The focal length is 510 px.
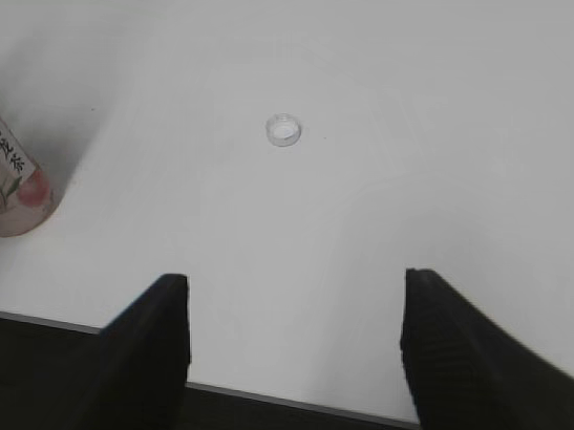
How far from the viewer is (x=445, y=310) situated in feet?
0.317

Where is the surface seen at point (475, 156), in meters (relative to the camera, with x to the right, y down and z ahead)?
(0.162, -0.050, 0.438)

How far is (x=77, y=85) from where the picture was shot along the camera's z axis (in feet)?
1.701

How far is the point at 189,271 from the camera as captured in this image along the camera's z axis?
1.301 feet

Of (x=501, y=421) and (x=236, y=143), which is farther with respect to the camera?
(x=236, y=143)

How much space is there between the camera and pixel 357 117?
472 mm

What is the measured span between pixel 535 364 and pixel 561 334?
1.030 feet

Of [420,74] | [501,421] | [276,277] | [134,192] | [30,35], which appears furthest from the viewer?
[30,35]

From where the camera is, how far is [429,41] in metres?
0.524

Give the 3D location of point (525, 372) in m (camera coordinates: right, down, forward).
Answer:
(0.036, 0.024, 0.078)

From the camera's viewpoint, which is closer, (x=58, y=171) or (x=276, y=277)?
(x=276, y=277)

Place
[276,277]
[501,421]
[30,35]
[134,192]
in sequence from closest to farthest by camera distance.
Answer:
[501,421], [276,277], [134,192], [30,35]

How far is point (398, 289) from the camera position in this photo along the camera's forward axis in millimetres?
376

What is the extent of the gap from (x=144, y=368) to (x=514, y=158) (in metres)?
0.416

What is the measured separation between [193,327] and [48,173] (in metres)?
0.201

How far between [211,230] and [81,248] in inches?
4.02

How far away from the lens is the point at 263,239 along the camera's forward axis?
1.335ft

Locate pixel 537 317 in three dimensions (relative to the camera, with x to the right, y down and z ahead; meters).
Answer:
(0.175, 0.071, 0.358)

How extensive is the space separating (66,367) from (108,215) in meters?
0.366

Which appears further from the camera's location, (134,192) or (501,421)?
(134,192)

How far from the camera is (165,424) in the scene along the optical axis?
0.335 feet

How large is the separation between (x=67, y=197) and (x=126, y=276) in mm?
98

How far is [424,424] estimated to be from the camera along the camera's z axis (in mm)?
107
